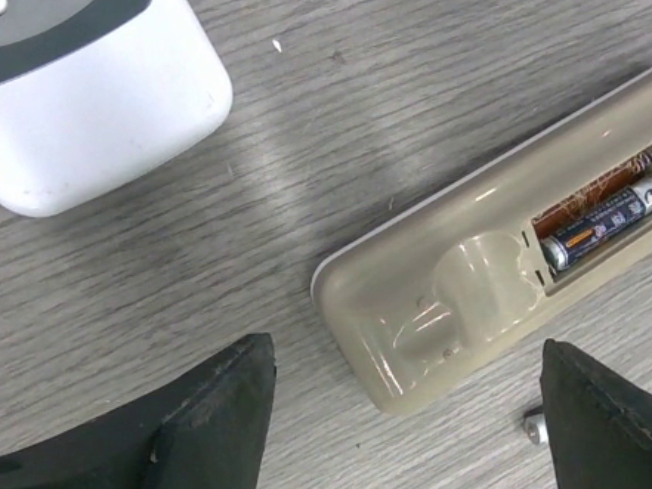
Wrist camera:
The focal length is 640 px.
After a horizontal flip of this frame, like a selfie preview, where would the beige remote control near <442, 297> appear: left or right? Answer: Left
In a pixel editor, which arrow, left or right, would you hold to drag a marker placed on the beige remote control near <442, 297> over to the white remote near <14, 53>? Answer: Left
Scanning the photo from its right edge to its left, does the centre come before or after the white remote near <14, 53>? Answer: Before
